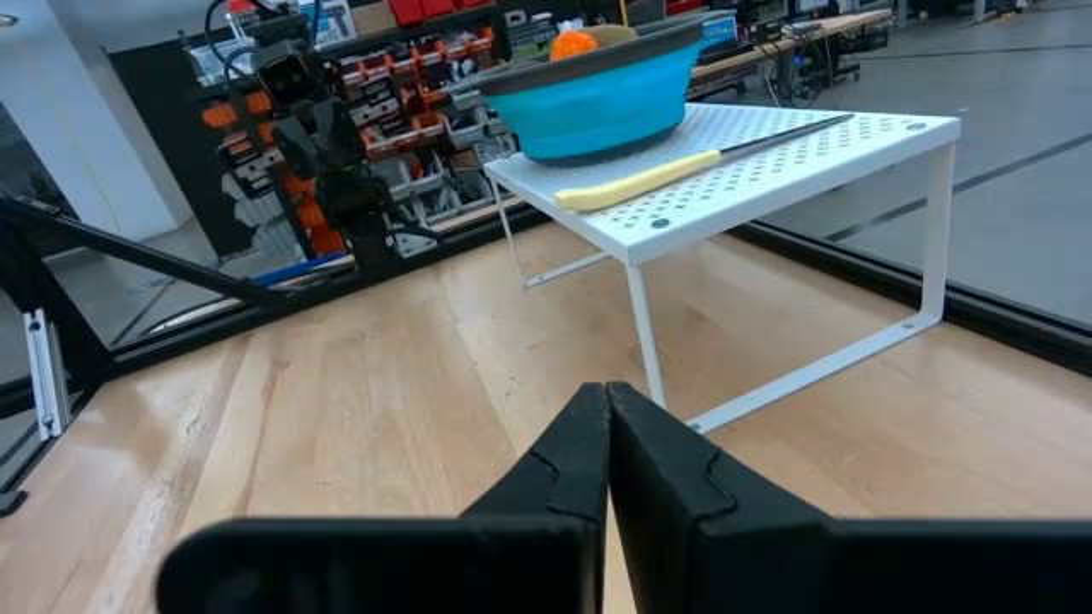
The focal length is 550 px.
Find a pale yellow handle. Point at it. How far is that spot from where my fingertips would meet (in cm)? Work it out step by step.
Where the fingertips would meet: at (602, 404), depth ≈ 10.9 cm
Pale yellow handle: at (582, 198), depth ≈ 32.7 cm
Ahead = object depth - fingertip depth = 32.7 - 10.9 = 21.8 cm
Right of the fingertips ≈ 0.9 cm
Down from the fingertips ≈ -8.5 cm
Distance = √(ahead² + right² + down²) = √(21.8² + 0.9² + (-8.5)²) = 23.4 cm
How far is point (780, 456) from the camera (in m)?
0.310
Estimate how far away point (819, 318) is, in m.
0.418
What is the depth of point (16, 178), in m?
3.797
